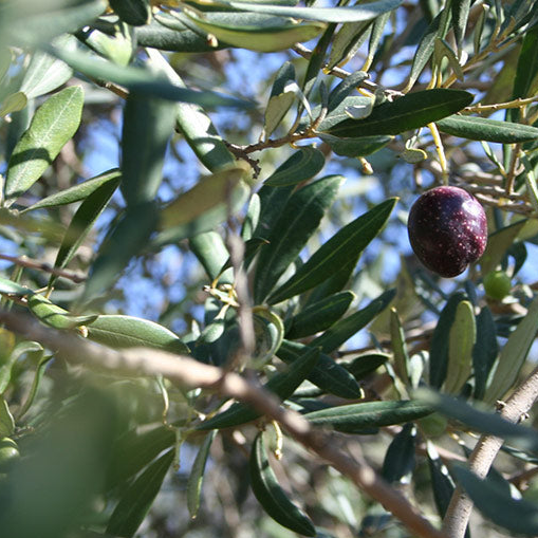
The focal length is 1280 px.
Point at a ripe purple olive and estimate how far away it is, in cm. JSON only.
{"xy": [447, 229], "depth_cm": 35.9}
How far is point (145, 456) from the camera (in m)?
0.336
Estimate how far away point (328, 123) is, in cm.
32.7
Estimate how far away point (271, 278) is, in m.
0.348
